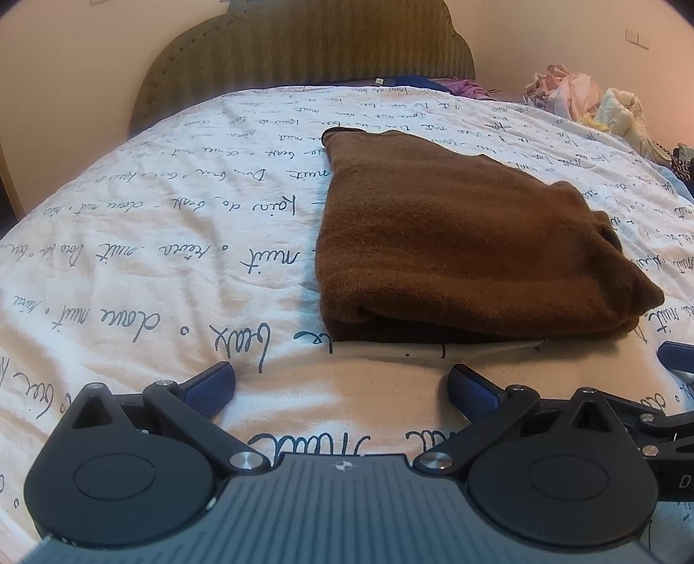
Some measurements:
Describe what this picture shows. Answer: A black gripper reaches over a bed with a white, script-printed sheet, where a folded brown cloth lies in front of a padded headboard and some piled fabrics.
Of the two, the brown knitted garment at (x=469, y=243) and the spot at pixel (x=409, y=70), which one is farther back? Answer: the spot at pixel (x=409, y=70)
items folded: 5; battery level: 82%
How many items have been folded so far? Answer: 5 items have been folded so far.
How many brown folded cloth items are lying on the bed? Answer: There is one brown folded cloth item on the bed.
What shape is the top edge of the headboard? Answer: Curved, like an arch
